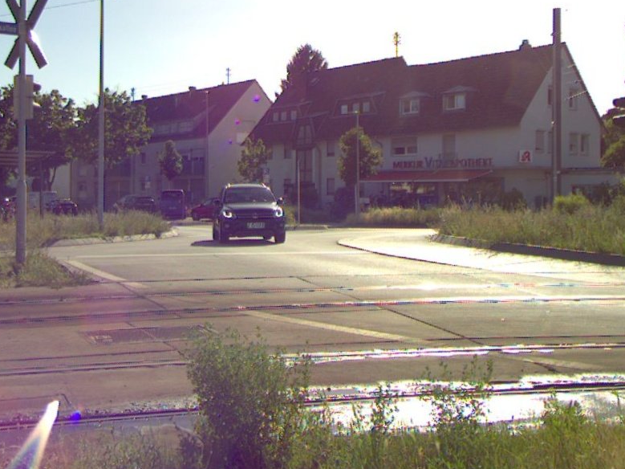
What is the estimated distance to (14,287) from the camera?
10.8m

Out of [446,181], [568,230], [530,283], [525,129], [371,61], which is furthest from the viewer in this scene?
[371,61]

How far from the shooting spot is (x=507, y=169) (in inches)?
1980

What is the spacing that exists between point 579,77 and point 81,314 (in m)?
50.6

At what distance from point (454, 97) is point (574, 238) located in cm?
3782

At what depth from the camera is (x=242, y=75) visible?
76.4 m

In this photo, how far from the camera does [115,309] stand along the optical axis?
9.15 meters

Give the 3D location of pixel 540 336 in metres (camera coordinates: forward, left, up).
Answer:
(8.44, -2.25, -0.96)

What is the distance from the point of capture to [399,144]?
5619 cm

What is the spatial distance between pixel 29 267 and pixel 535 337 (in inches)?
301

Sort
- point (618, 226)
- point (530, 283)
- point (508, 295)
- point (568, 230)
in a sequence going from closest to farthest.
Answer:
1. point (508, 295)
2. point (530, 283)
3. point (618, 226)
4. point (568, 230)

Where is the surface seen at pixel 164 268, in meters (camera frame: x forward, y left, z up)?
(13.06, 2.49, -0.55)

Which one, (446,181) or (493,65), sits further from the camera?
(446,181)

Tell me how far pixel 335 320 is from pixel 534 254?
8.21m

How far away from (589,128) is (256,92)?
32095 mm

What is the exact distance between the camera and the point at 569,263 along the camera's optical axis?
14898 millimetres

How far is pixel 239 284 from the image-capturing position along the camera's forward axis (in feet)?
37.8

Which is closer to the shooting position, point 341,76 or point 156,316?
point 156,316

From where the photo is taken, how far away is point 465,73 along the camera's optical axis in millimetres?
55243

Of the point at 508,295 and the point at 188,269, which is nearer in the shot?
the point at 508,295

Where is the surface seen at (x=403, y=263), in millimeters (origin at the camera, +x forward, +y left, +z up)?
(14612, -1586, -478)

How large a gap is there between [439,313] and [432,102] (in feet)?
154

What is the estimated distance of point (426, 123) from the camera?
53493mm
